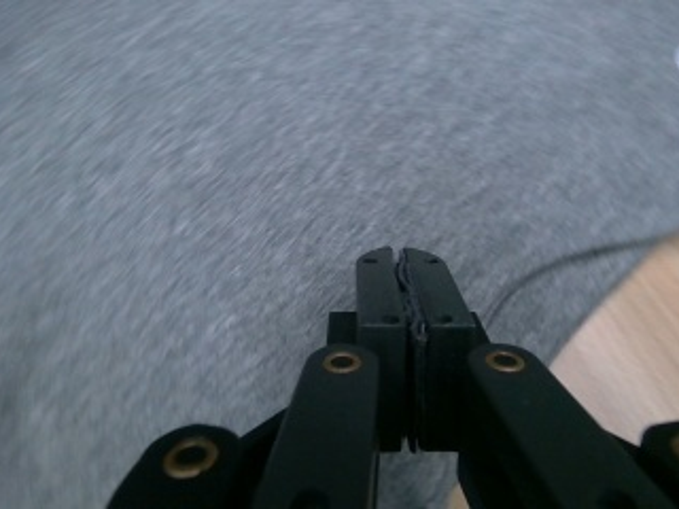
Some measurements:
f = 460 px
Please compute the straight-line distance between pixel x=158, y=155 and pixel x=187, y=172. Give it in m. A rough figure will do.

roughly 0.01 m

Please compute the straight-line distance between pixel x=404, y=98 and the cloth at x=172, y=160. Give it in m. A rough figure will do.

roughly 0.06 m

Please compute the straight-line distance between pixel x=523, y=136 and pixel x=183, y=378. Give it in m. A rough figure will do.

roughly 0.10 m

